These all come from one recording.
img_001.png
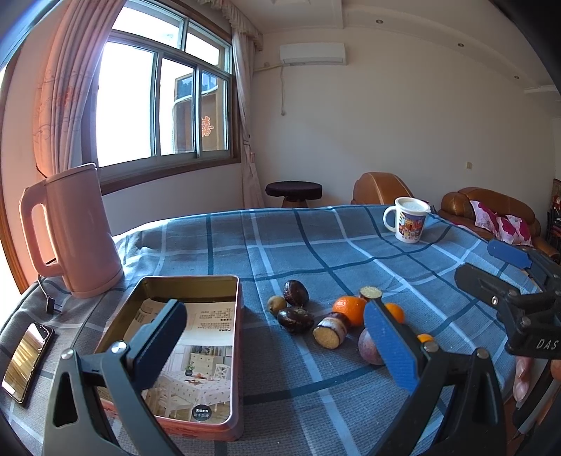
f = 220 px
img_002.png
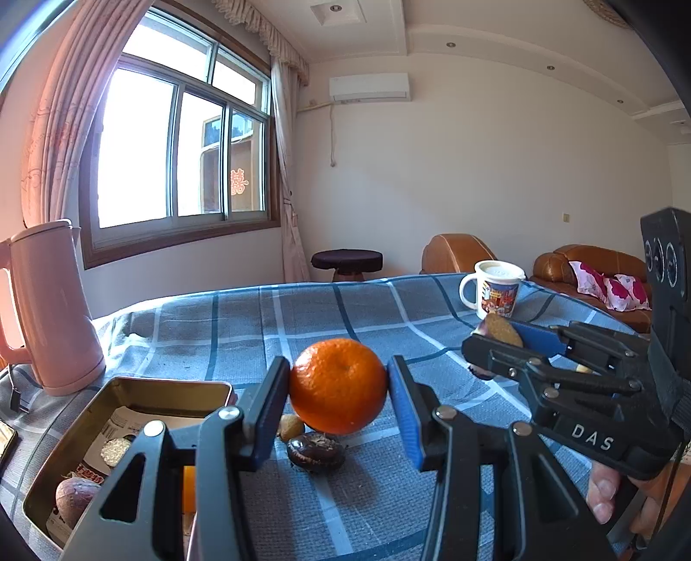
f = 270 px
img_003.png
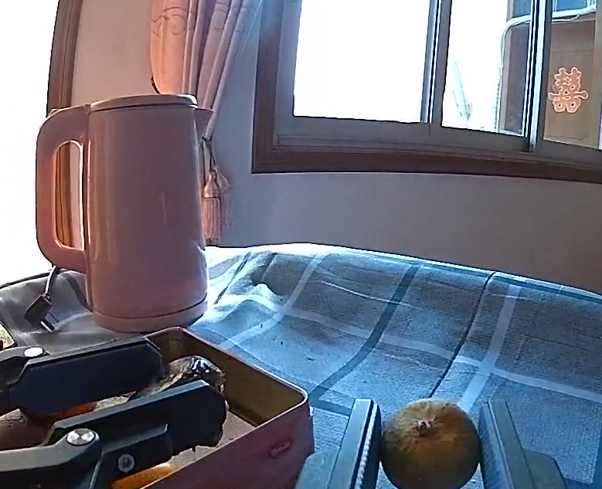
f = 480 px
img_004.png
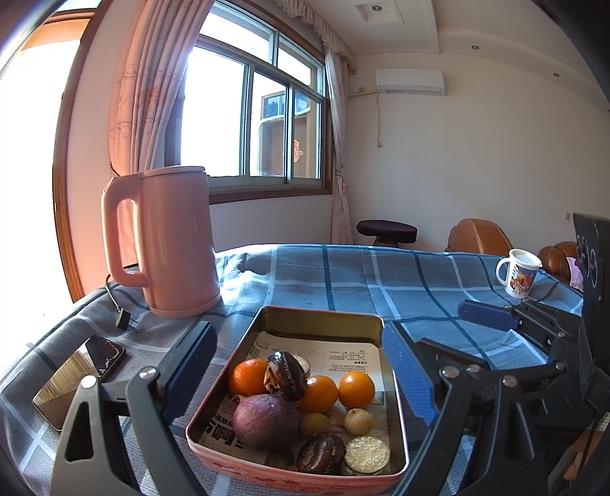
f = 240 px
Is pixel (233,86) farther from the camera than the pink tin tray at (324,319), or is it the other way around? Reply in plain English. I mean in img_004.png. Pixel (233,86) lies farther out.
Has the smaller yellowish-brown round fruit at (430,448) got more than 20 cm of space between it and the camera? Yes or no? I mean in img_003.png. no
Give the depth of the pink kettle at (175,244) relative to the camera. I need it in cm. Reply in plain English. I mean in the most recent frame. I'd estimate 31.2 cm.
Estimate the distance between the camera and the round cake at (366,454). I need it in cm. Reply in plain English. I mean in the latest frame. It's roughly 11.5 cm from the lens.
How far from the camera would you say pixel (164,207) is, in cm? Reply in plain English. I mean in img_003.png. Somewhere near 46.7 cm.
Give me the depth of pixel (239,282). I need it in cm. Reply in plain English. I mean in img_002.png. 184.9 cm, roughly.
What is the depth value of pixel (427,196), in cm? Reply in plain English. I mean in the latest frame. Its depth is about 220.1 cm.
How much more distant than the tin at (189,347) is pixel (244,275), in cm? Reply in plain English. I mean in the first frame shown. Roughly 15.0 cm farther from the camera.
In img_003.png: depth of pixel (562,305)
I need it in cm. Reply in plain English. 36.7 cm or so.
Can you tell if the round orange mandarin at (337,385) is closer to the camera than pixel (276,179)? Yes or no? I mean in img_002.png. yes
